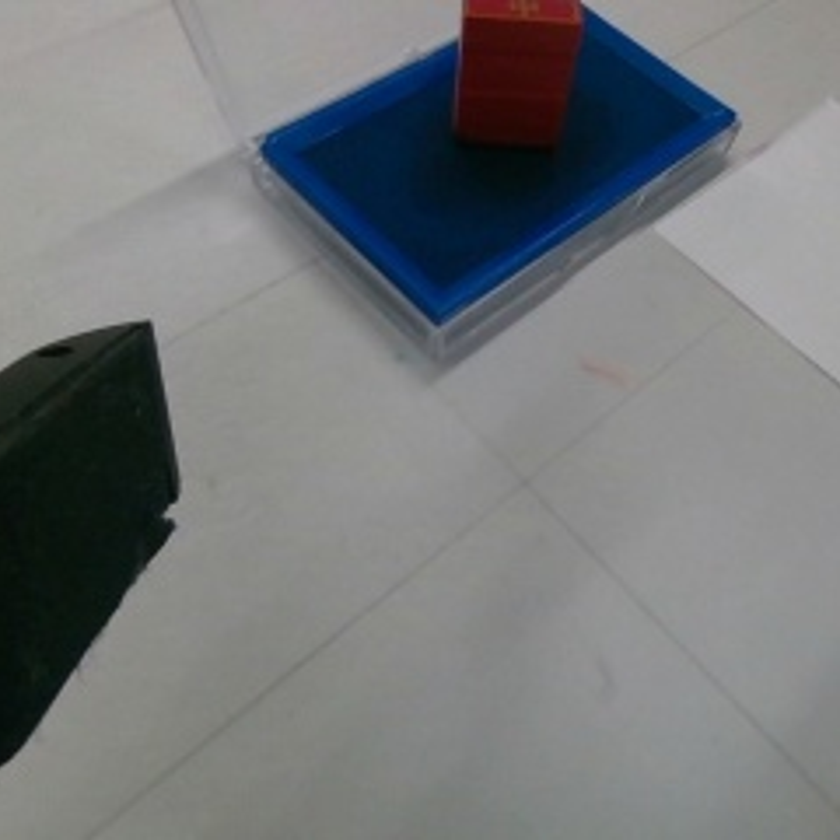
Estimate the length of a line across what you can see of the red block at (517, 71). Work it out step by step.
Actual span ≈ 3.3 cm
Endpoints: (455, 67), (570, 76)
Apparent span = √((570 − 455)² + (76 − 67)²) = 115 px
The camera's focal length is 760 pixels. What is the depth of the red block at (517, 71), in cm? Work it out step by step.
Distance from the camera = focal length × actual span ÷ apparent span = 760 × 3.3 ÷ 115 = 21.8 cm
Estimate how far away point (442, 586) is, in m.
0.18
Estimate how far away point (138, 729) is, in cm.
15.9
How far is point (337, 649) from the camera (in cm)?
17.0
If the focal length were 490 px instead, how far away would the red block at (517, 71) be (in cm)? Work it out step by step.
Distance from the camera = focal length × actual span ÷ apparent span = 490 × 3.3 ÷ 115 = 14.1 cm
